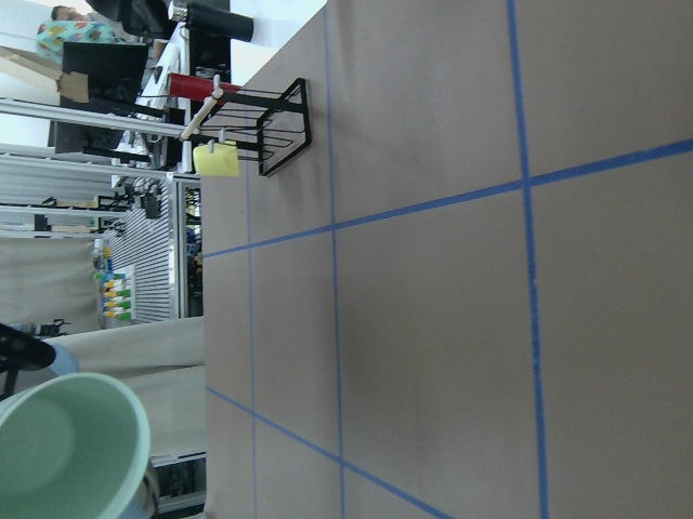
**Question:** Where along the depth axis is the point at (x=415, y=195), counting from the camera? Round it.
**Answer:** 68 centimeters

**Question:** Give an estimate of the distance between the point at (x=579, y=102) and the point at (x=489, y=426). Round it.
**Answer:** 35 centimeters

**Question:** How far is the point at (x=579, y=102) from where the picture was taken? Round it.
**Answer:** 47 centimeters

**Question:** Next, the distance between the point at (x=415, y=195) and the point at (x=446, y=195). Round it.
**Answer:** 6 centimeters

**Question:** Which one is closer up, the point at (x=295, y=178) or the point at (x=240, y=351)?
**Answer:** the point at (x=295, y=178)

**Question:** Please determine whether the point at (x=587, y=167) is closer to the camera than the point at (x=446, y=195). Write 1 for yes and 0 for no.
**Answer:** 1

